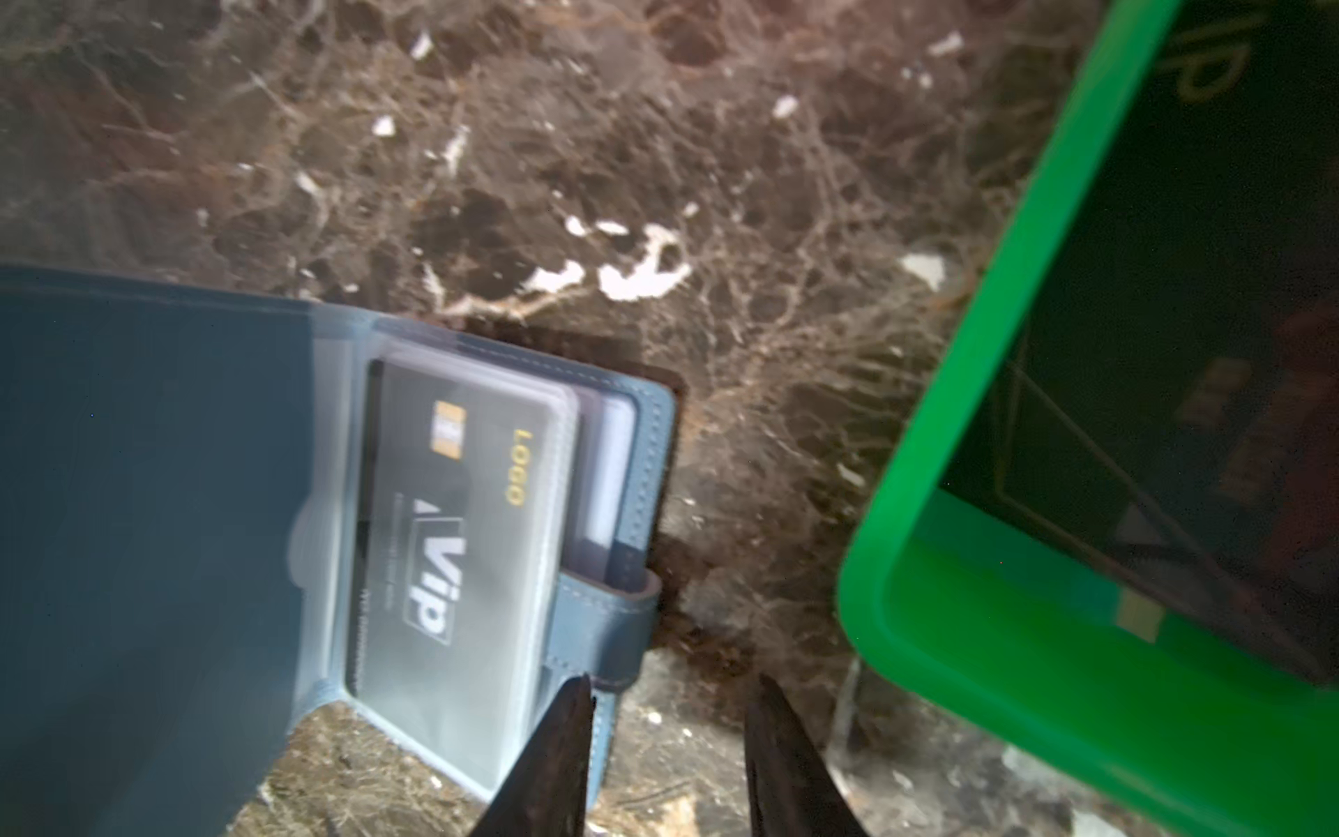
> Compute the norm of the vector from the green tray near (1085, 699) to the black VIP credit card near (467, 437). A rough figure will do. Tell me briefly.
Close to 0.12 metres.
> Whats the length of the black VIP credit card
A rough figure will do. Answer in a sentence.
That's around 0.10 metres.
